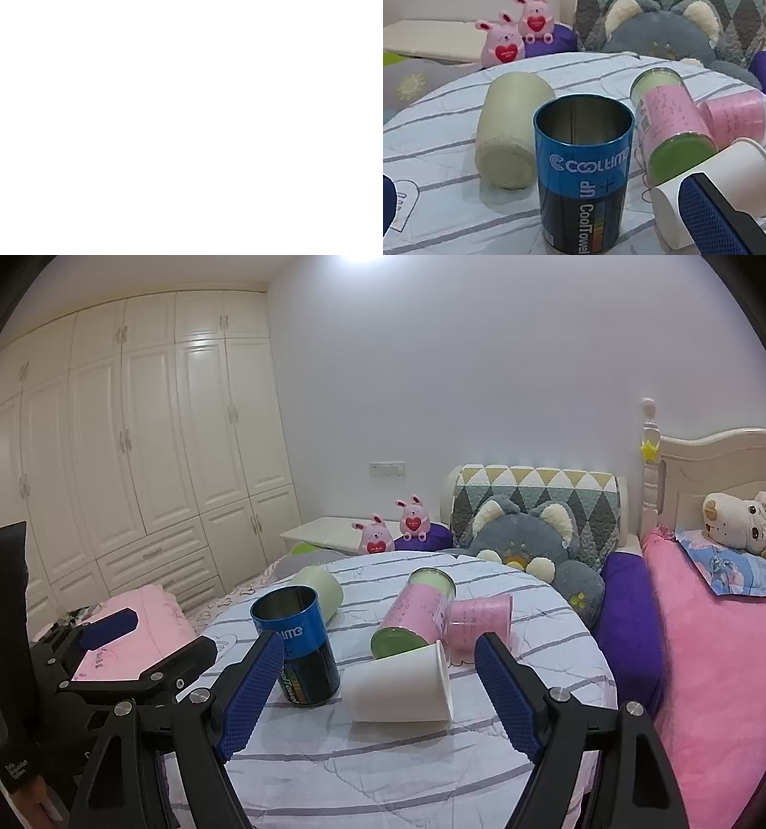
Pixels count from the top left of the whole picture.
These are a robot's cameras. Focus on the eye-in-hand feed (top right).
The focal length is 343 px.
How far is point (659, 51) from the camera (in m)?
0.96
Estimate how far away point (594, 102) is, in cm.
25.0
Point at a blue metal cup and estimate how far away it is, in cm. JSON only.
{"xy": [583, 175], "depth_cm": 20.1}
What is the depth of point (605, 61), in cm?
56.1
